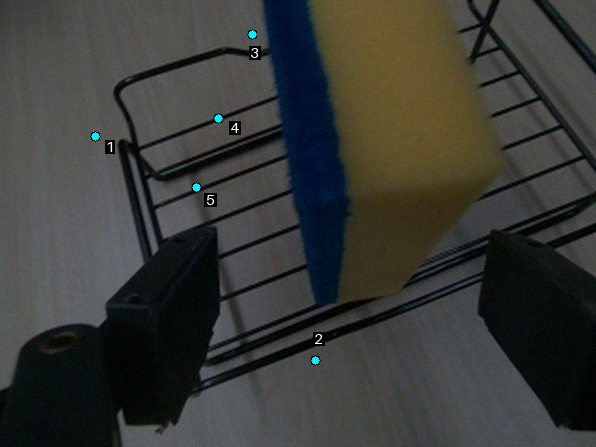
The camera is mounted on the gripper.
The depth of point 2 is 19.1 centimeters.
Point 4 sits 24.8 centimeters from the camera.
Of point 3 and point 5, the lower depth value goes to point 5.
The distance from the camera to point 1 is 25.5 centimeters.
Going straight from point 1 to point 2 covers 19.0 centimeters.
